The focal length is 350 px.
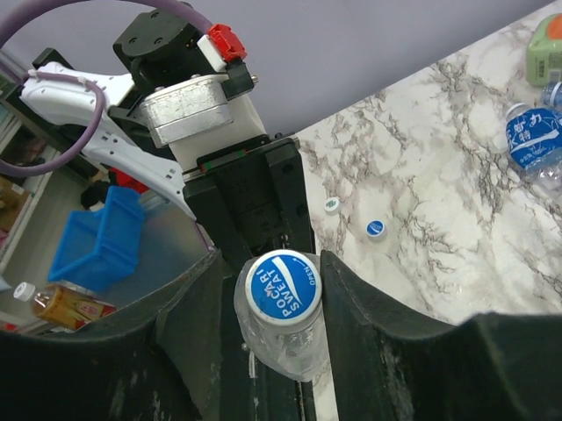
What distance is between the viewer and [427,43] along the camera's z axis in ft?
2.208

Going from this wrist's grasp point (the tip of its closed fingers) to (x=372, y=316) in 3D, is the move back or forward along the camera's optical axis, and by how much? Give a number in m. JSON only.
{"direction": "back", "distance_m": 0.071}

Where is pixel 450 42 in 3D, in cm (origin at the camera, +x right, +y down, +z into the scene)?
(32.9, -33.8, 67.4)

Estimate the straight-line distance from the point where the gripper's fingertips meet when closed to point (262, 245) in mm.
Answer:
130

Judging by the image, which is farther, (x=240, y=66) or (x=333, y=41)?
(x=333, y=41)

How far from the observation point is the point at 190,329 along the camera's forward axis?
0.093 metres

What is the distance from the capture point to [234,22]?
0.613m

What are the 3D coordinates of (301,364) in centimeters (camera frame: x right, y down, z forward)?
(0.8, 7.1, 16.1)

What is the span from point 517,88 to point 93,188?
8.946 feet

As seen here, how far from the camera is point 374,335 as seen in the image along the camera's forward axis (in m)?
0.061

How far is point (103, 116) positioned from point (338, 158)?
0.422 m

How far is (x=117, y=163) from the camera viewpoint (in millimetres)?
491

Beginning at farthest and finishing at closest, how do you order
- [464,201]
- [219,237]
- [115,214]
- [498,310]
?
1. [115,214]
2. [464,201]
3. [498,310]
4. [219,237]

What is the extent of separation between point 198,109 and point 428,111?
0.543 meters

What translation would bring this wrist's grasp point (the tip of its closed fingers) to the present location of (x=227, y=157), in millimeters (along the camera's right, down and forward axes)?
(-29, -54, 67)

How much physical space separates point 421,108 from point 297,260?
58.3 cm

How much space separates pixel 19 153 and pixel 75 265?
232.1 cm

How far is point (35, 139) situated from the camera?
257.9 cm

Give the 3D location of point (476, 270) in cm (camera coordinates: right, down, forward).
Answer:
(23.8, 7.1, 42.3)

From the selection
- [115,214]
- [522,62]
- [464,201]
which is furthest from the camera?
[115,214]

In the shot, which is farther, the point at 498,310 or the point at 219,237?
the point at 498,310

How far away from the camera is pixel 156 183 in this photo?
0.505m

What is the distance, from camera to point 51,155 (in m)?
2.387

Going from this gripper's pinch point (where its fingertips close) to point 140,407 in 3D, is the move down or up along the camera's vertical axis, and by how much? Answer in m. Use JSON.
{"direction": "down", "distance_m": 0.018}

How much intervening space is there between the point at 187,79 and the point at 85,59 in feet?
1.726

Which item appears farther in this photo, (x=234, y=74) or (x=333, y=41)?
(x=333, y=41)

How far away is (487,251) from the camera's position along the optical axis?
16.86 inches
